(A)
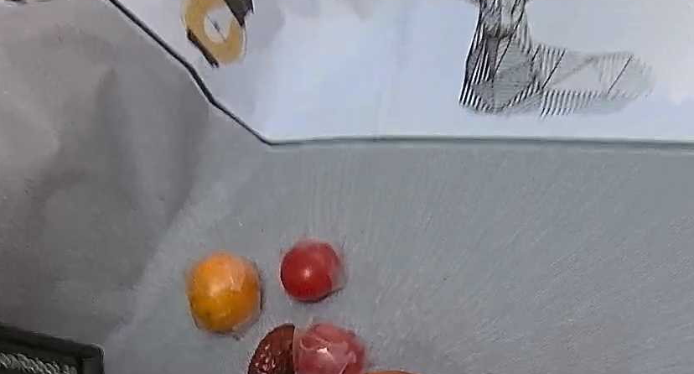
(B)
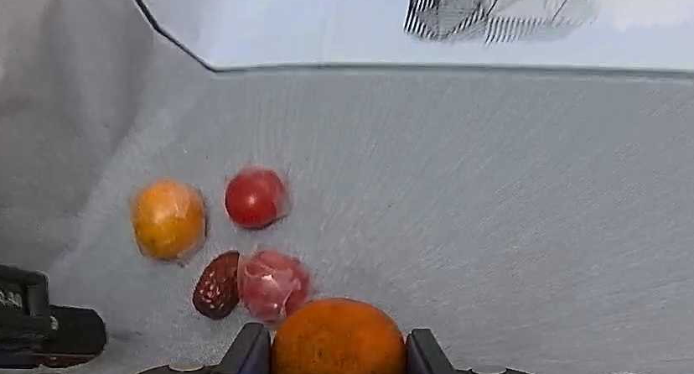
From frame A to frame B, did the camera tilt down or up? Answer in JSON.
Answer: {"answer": "down"}
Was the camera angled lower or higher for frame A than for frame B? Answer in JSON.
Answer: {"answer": "higher"}
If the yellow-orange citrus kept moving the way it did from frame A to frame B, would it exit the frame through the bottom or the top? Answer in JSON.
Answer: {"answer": "the top"}
